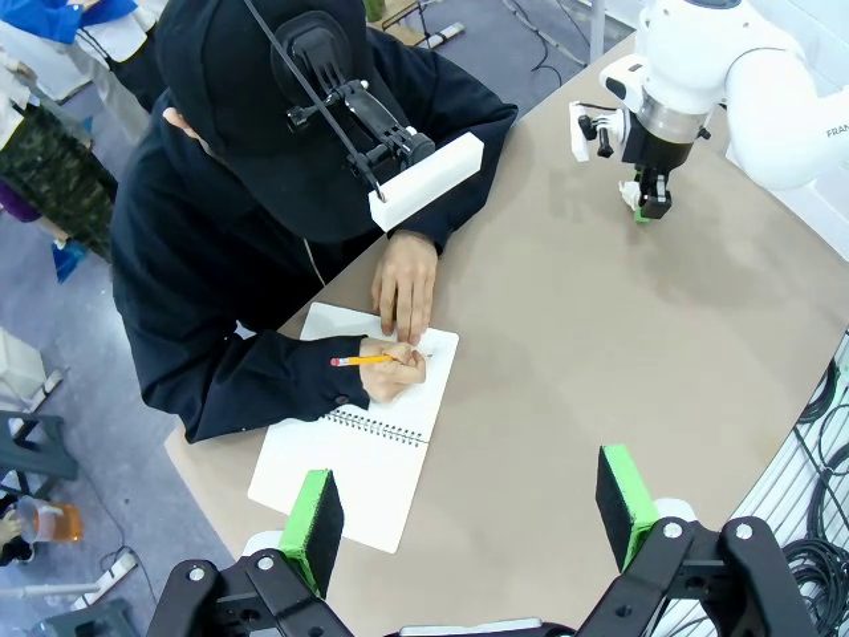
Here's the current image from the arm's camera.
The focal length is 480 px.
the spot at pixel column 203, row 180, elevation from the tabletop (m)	0.21
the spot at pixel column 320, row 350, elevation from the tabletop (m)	0.06
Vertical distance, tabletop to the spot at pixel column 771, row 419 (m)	0.00
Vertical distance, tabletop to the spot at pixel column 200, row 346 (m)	0.09
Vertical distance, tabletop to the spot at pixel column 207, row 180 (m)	0.21
